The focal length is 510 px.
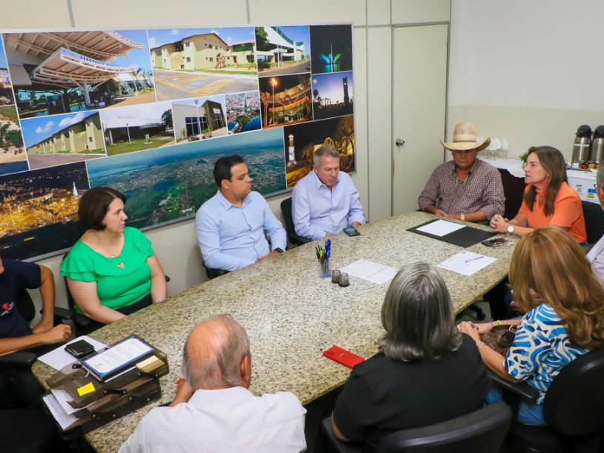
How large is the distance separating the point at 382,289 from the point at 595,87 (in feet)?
10.9

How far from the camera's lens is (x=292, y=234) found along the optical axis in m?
3.85

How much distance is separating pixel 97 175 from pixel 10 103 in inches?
24.2

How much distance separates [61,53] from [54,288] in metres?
1.33

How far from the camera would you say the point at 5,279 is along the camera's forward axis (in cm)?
259

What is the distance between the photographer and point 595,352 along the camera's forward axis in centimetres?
171

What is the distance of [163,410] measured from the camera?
4.54 feet

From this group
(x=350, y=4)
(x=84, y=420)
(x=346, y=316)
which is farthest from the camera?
(x=350, y=4)

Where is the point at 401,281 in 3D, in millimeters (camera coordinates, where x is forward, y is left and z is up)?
(1587, -312, -172)

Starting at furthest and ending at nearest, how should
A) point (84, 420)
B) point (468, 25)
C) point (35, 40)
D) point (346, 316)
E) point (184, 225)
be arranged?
1. point (468, 25)
2. point (184, 225)
3. point (35, 40)
4. point (346, 316)
5. point (84, 420)

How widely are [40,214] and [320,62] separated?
2.46m

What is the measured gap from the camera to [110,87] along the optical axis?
3.07m

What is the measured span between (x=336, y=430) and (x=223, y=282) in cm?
119

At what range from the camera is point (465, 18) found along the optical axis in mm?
5173

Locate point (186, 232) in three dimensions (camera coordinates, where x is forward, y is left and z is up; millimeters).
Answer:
(3683, 839, -40)

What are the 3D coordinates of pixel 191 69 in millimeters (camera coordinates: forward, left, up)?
(3410, 747, 1058)

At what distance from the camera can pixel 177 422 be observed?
4.40 ft

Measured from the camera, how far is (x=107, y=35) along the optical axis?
3.01 metres

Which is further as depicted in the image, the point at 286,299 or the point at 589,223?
the point at 589,223

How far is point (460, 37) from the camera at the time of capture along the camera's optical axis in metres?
5.18

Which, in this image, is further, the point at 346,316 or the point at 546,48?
the point at 546,48

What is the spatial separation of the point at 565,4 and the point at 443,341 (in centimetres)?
423

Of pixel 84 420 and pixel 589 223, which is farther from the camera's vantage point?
pixel 589 223
